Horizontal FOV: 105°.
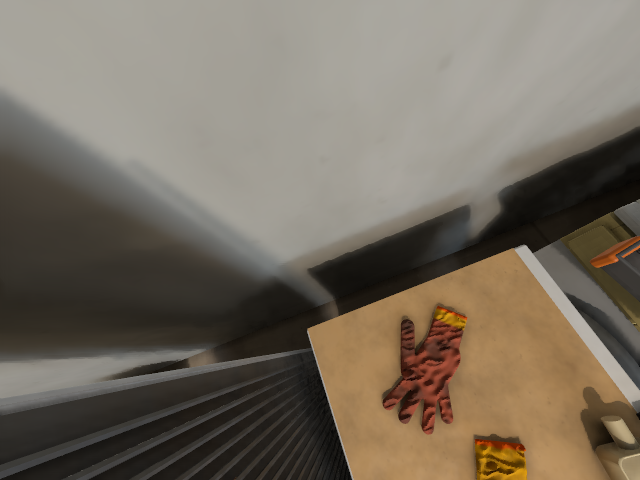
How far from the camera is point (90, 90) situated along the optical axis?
0.660 feet

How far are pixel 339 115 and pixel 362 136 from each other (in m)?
0.058

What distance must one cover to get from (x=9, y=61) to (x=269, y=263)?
0.500 meters

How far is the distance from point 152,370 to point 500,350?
165.9 cm

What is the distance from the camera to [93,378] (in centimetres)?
107.2

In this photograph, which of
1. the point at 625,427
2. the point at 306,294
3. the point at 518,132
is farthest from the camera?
the point at 306,294

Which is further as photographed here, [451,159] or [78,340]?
[78,340]

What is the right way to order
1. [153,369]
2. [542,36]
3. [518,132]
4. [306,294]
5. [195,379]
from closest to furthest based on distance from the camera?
[195,379]
[542,36]
[518,132]
[306,294]
[153,369]

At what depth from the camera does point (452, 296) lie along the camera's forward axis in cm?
50.6

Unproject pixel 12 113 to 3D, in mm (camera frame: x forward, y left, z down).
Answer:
(197, 247, -102)

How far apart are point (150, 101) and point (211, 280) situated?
45.3 centimetres

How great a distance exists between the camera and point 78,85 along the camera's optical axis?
196mm

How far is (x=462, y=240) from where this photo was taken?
1143 millimetres

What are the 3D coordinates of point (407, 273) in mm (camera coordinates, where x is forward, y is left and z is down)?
(1337, -477, 183)

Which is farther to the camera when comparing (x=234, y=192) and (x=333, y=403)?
(x=333, y=403)

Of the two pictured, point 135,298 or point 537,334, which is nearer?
point 537,334

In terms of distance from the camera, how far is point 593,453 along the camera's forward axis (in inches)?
15.17

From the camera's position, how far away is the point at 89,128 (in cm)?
22.5

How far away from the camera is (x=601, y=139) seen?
0.650 m

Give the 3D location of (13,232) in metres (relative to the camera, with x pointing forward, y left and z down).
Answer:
(0.294, 0.367, -0.009)

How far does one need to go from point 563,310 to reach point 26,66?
772 millimetres

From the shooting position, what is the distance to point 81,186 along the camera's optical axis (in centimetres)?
27.2

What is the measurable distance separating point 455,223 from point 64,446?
0.977 metres
